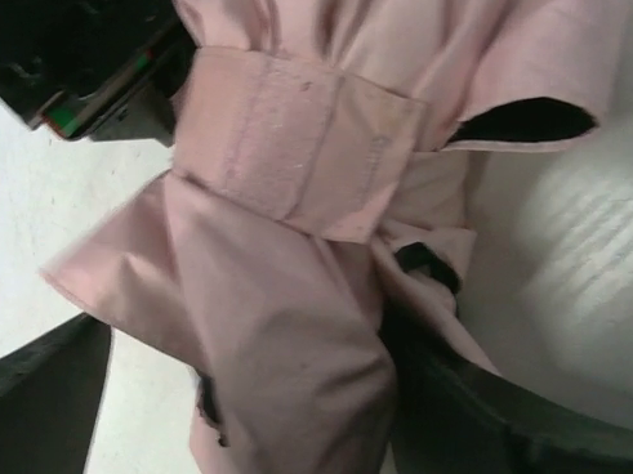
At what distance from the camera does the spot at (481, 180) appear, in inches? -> 5.4 in
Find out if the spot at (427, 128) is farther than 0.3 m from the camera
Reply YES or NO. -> NO
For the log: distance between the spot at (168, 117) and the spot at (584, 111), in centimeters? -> 12.0 cm
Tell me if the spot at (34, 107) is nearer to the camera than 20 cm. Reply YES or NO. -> YES
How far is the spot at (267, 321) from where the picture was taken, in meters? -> 0.104 m
